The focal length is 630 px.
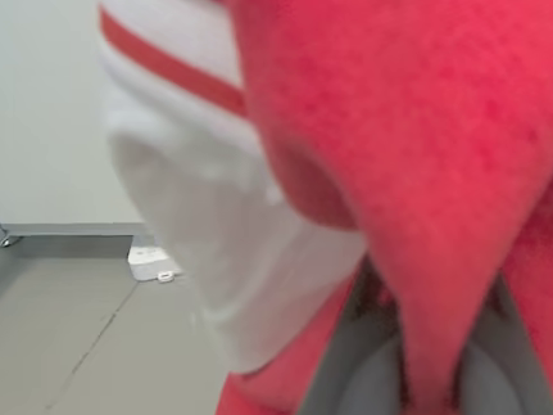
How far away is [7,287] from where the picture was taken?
3.243 feet

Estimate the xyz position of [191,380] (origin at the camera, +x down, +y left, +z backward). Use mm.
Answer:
(197, 93, -760)

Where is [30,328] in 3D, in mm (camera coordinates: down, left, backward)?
(154, 308, -902)

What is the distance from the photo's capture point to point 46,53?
2.519 feet

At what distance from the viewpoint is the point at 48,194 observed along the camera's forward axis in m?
0.911

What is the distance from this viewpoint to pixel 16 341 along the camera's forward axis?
0.888 metres

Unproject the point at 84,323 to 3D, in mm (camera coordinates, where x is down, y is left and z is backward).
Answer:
(147, 239, -884)

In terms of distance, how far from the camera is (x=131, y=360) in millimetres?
808

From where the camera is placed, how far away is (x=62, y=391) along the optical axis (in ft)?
2.613

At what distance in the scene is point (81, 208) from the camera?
91.0cm

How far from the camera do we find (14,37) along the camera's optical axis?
768 millimetres

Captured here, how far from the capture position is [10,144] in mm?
873
